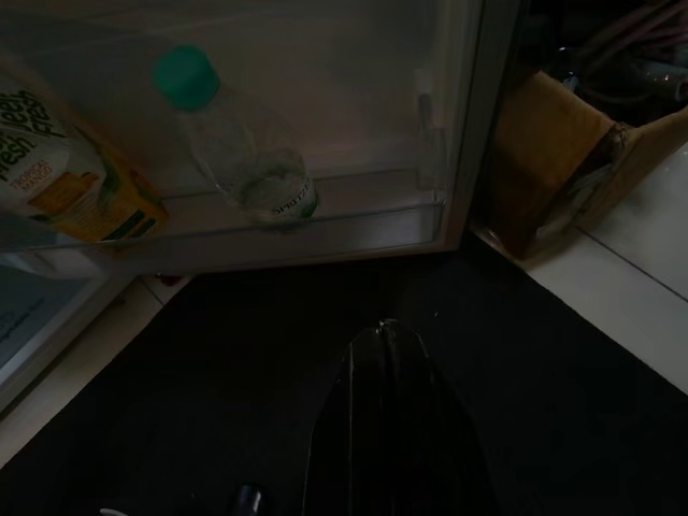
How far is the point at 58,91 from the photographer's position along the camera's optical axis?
34.0cm

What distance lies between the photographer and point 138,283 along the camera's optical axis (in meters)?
0.79

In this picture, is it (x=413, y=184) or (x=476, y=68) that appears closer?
(x=476, y=68)

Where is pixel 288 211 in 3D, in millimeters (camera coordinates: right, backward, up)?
(-42, -332, 33)

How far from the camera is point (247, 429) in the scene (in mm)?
687

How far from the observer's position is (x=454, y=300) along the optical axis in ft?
2.26

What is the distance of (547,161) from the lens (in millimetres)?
431

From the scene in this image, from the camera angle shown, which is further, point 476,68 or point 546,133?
point 546,133

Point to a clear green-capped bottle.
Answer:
[242,151]

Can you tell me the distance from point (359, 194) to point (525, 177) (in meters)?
0.19

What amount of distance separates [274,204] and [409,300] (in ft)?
1.39

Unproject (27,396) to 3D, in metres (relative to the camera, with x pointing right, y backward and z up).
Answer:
(-0.558, -0.760, -0.251)

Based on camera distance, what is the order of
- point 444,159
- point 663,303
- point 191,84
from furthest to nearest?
point 663,303
point 444,159
point 191,84

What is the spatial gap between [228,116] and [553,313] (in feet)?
1.96

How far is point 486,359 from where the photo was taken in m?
0.66

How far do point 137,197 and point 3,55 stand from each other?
134mm

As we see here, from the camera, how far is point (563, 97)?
1.294ft

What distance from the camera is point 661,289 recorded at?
647mm
